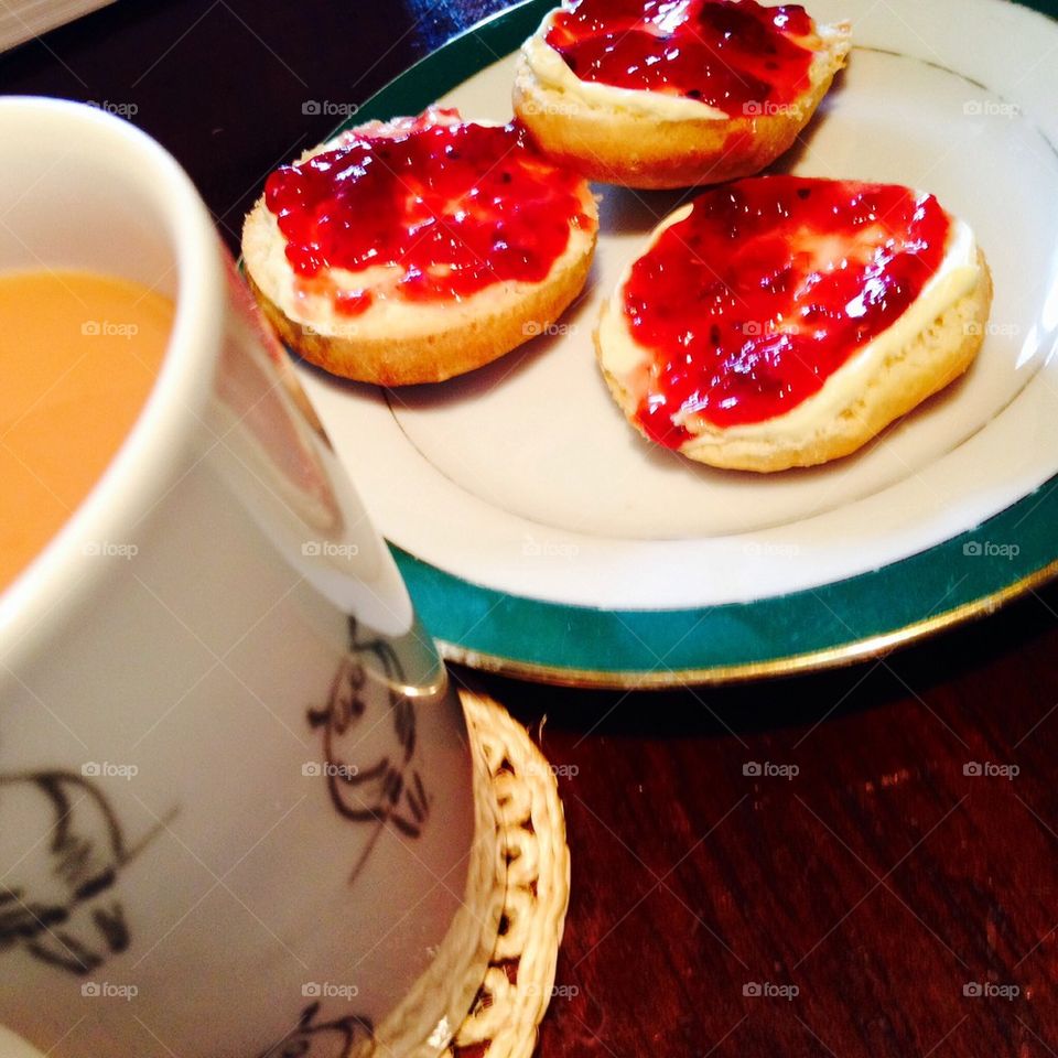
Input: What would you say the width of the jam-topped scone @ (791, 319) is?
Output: roughly 69 millimetres
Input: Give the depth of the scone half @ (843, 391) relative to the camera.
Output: roughly 267 millimetres
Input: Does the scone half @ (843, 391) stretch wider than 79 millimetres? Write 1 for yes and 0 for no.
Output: 0
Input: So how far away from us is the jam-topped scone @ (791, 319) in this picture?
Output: roughly 279 millimetres
